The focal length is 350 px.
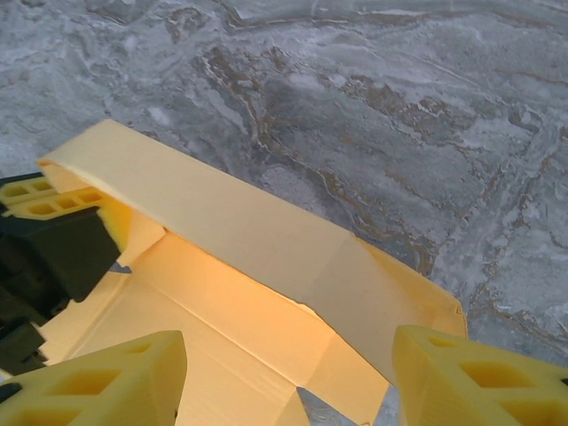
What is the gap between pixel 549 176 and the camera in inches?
10.95

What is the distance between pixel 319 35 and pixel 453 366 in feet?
1.172

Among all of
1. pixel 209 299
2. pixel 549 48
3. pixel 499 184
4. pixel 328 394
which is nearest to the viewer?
pixel 328 394

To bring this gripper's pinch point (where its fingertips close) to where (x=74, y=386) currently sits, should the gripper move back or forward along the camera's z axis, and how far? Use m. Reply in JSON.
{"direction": "back", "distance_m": 0.023}

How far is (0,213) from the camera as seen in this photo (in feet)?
0.526

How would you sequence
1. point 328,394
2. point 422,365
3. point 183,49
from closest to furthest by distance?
point 422,365, point 328,394, point 183,49

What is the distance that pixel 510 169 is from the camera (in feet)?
0.936

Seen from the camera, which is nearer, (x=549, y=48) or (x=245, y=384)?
(x=245, y=384)

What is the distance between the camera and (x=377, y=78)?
32.9cm

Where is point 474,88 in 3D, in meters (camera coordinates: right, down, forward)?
(0.170, -0.113, 0.309)

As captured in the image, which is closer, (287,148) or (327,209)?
(327,209)

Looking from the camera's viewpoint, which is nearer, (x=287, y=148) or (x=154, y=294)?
(x=154, y=294)

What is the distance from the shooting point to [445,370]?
2.63 inches

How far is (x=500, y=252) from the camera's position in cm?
27.0

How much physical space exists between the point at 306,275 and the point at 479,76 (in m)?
0.289

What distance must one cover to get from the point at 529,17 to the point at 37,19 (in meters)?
0.559

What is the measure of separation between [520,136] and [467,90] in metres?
0.061

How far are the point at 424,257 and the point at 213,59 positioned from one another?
29.2 centimetres

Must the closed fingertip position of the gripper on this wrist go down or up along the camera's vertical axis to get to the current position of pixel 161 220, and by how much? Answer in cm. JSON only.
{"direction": "up", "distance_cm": 3.3}

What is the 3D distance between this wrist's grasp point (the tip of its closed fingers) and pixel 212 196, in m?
0.073

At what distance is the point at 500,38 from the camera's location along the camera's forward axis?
1.039 ft

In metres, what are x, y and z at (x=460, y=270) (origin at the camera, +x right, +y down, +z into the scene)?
(0.138, 0.045, 0.272)

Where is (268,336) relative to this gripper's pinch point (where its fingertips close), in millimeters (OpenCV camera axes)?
(-11, 39, 114)

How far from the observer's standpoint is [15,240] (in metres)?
0.152

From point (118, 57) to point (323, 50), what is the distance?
237 mm

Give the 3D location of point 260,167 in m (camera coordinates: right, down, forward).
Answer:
(-0.023, -0.043, 0.328)

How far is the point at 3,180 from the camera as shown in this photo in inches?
7.11
